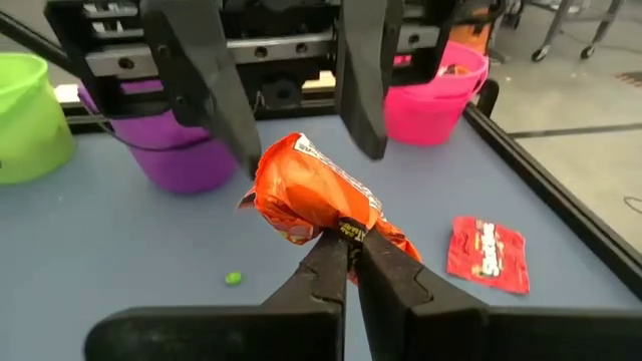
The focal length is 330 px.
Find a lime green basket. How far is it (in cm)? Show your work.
Pixel: (36, 139)
Edge pixels: (37, 57), (37, 176)
Size in pixels = 176 − 57 = 119 px
Real size ≈ 15.1 cm
Depth = focal length × real size / size in pixels = 330 × 15.1 / 119 = 41.9 cm
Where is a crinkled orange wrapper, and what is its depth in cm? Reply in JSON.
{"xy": [306, 196], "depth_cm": 8.8}
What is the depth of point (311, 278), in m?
0.068
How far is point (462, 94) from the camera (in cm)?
42.4
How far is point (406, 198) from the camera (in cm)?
39.9
